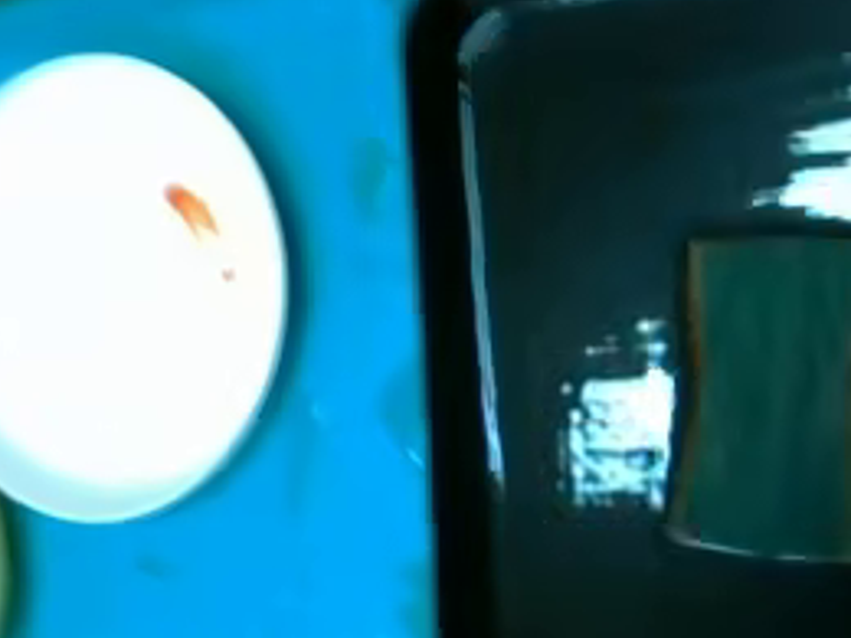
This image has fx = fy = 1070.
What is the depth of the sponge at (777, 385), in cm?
33.0
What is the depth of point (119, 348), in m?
0.440
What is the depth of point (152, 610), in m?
0.441
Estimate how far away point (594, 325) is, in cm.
35.6
